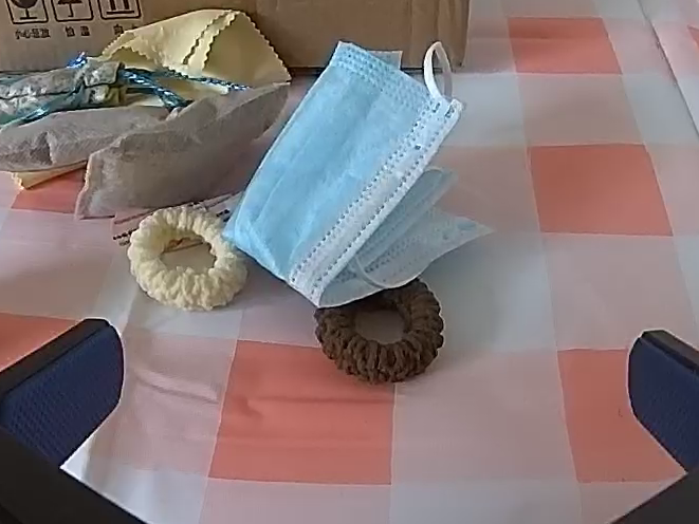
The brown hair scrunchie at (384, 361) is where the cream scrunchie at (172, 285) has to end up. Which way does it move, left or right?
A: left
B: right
B
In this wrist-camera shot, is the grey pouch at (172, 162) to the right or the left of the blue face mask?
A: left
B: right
A
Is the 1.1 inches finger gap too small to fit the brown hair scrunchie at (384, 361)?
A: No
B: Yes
B
